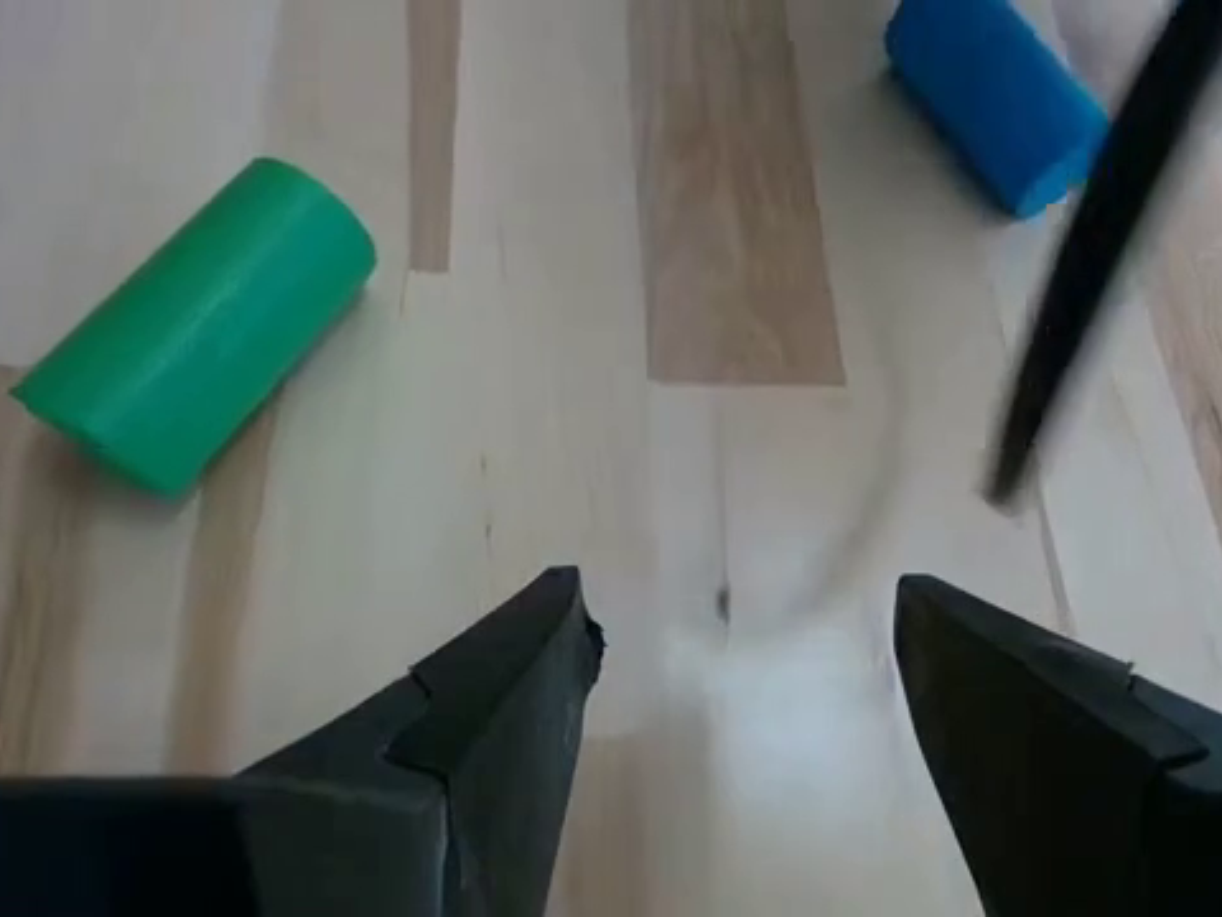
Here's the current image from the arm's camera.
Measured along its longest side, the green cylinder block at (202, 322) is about 62 mm.
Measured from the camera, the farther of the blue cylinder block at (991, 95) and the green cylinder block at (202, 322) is the blue cylinder block.
